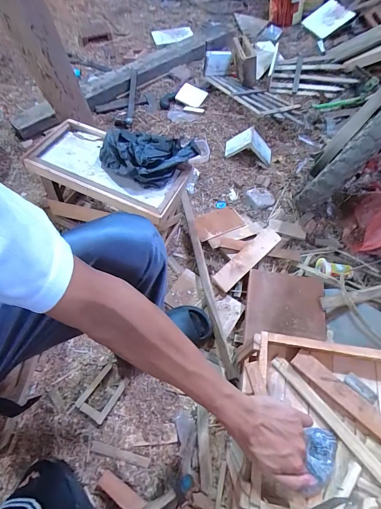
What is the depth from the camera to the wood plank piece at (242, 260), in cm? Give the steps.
Opposite edges: (217, 286), (275, 231)
Physical size parallel to the image plane ≈ 23.3 cm
Size in the image = √((275 - 217)² + (286 - 231)²) = 80 px
Focal length ≈ 280 px
Depth = focal length × physical size / size in the image = 280 × 23.3 / 80 = 81.5 cm
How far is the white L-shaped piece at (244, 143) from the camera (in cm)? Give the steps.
Opposite edges: (224, 151), (271, 151)
Physical size parallel to the image plane ≈ 17.7 cm
Size in the image = 271 - 224 = 47 px
Depth = focal length × physical size / size in the image = 280 × 17.7 / 47 = 105.4 cm
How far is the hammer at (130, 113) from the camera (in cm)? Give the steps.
Opposite edges: (135, 70), (116, 126)
Physical size parallel to the image plane ≈ 26.5 cm
Size in the image = √((135 - 116)² + (126 - 70)²) = 59 px
Depth = focal length × physical size / size in the image = 280 × 26.5 / 59 = 125.8 cm
